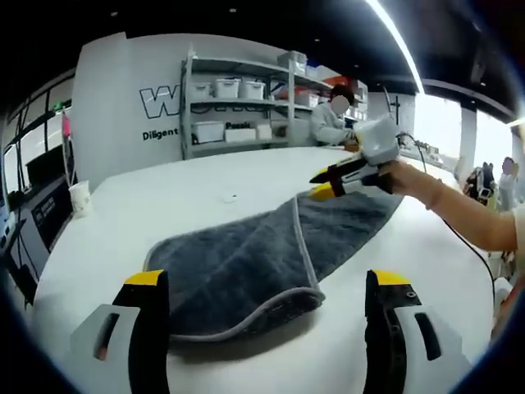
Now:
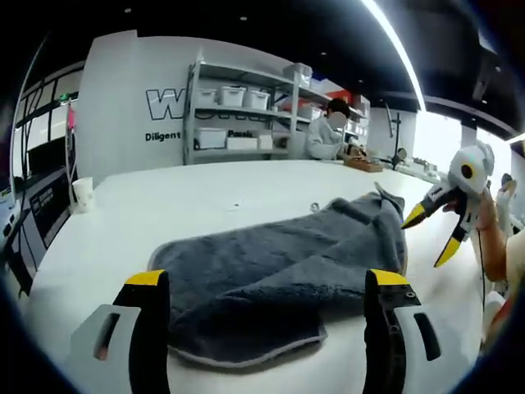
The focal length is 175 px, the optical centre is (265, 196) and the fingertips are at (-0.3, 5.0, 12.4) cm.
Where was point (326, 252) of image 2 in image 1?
[322, 240]
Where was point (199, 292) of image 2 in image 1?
[197, 289]
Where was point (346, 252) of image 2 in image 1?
[343, 239]
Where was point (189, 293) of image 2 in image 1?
[186, 291]
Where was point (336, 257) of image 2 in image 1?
[333, 244]
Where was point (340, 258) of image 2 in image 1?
[337, 245]
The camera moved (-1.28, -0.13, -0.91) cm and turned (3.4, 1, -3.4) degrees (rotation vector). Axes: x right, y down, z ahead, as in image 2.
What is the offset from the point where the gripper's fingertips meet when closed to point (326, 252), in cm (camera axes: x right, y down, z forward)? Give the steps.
Match in image 1: (322, 240)
Lens distortion: small
Without the rotation = (322, 240) rotated by (-3.4, -1, 3.4) degrees = (317, 254)
Disparity in x = 317 - 326 = -9 px, too small to triangulate
Depth by eye ≈ 22.7 cm
Right of the camera ≈ 8.5 cm
Down from the camera ≈ 7.9 cm
Offset = (right, down, depth) - fingertips = (8.5, 7.9, 22.7) - (-0.3, 5.0, 12.4) = (8.8, 2.9, 10.3) cm
If I closed now, would that point be between the fingertips? no
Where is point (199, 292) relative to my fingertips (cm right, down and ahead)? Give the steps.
Match in image 1: (197, 289)
Lens distortion: too large to triangulate
Depth by eye ≈ 16.0 cm
Right of the camera ≈ -7.2 cm
Down from the camera ≈ 10.5 cm
Offset = (right, down, depth) - fingertips = (-7.2, 10.5, 16.0) - (-0.3, 5.0, 12.4) = (-6.9, 5.5, 3.6) cm
If I closed now, would that point be between the fingertips? no
